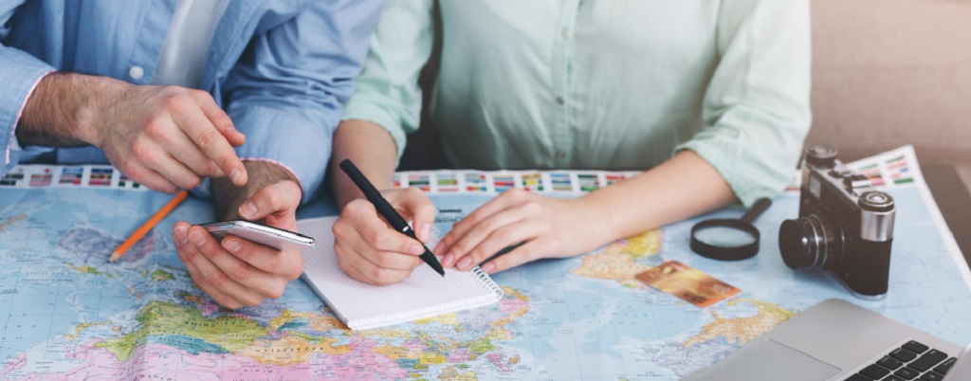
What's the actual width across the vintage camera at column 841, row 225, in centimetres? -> ~13.4 centimetres
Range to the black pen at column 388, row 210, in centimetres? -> ~129.6 centimetres
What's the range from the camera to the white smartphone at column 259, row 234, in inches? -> ~46.5 inches
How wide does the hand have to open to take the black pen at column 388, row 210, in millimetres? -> ~12 millimetres
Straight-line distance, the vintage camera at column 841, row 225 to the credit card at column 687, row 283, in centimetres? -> ~13.6 centimetres
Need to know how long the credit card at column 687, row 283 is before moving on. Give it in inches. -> ~3.3 inches
